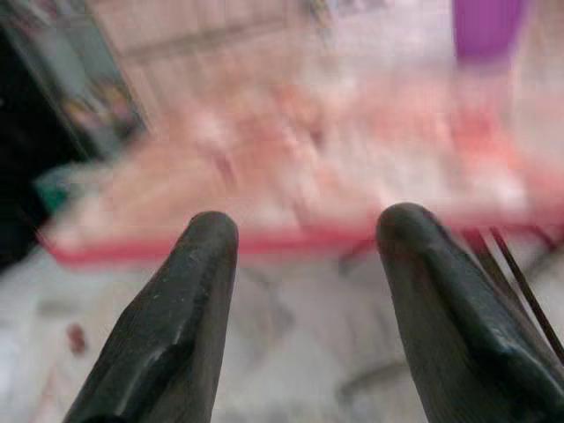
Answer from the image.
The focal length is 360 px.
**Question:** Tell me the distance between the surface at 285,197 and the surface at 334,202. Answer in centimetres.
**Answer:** Around 3.1 cm.

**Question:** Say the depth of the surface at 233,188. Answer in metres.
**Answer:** About 0.248 m from the camera.

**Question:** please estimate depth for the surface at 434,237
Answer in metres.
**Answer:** 0.079 m.

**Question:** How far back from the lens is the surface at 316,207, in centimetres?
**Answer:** Roughly 21.7 cm from the viewpoint.

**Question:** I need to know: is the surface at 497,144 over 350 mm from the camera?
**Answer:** No.

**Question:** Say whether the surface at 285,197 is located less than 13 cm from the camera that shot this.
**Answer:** No.

